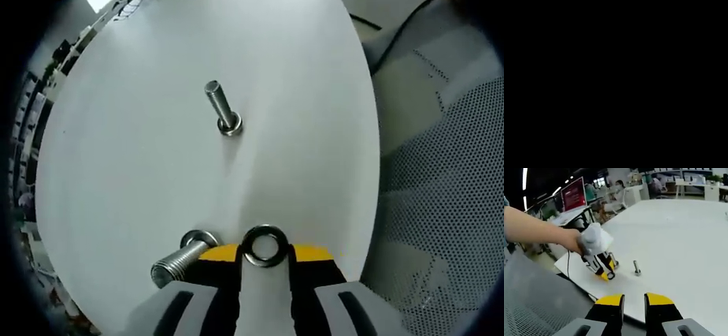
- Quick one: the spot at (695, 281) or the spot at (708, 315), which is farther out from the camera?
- The spot at (695, 281).
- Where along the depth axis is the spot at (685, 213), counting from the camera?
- 639 mm.
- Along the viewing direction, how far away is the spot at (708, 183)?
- 1848 mm.
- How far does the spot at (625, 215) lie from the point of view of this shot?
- 922 mm.
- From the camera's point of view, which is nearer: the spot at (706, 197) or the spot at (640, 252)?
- The spot at (640, 252).
